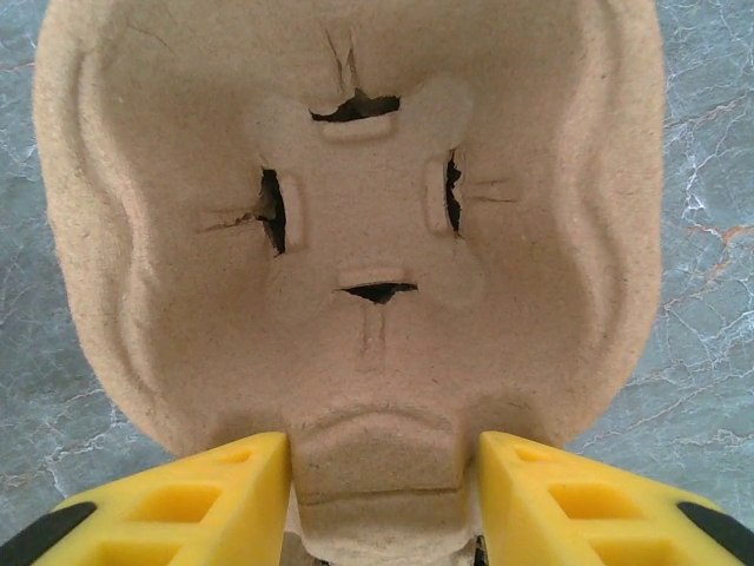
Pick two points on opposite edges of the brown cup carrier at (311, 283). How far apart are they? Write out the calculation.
True span ≈ 10.6 cm
Endpoints: (66, 283), (659, 283)
Span in pixels = 659 - 66 = 593 px
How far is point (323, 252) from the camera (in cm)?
11.8
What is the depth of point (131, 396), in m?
0.087
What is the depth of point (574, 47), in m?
0.078
